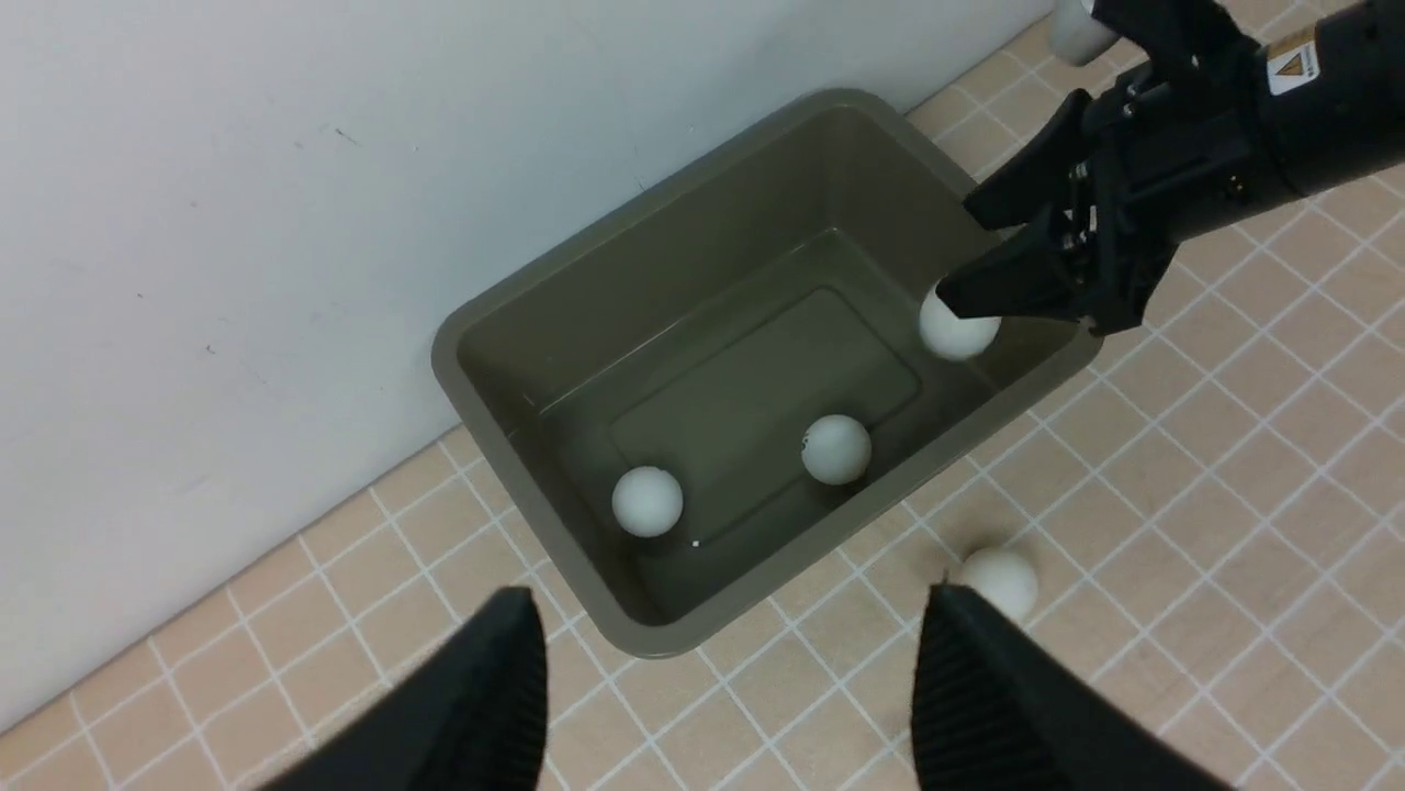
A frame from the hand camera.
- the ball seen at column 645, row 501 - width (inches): 1.5
